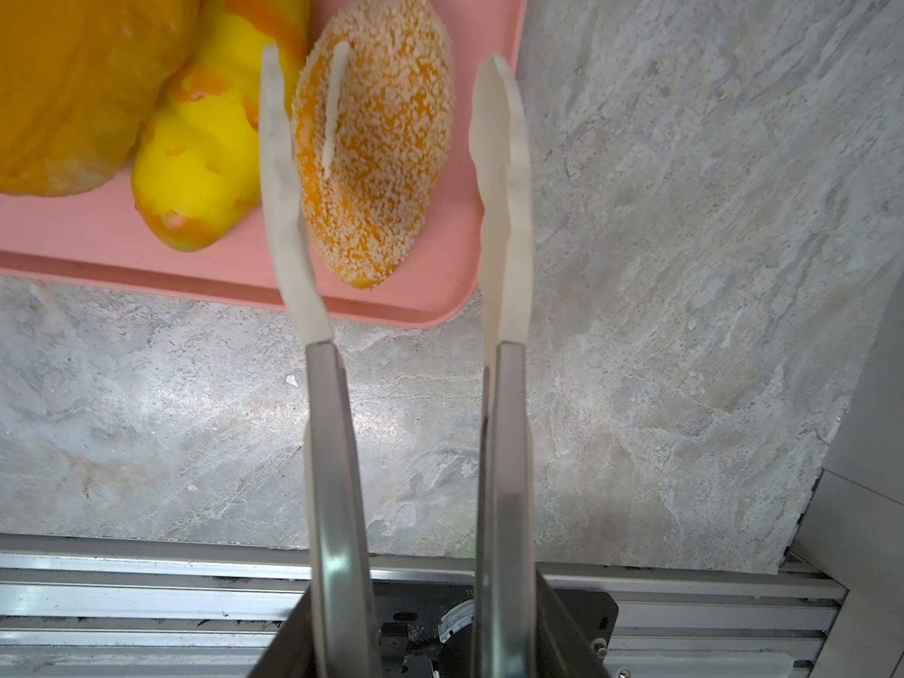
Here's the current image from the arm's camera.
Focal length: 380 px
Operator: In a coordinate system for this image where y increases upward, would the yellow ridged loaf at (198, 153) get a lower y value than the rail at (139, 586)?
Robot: No
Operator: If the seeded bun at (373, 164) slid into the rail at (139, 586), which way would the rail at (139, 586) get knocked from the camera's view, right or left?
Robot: Left
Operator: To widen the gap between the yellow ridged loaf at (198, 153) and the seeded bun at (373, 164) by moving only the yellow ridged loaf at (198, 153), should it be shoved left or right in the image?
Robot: Left
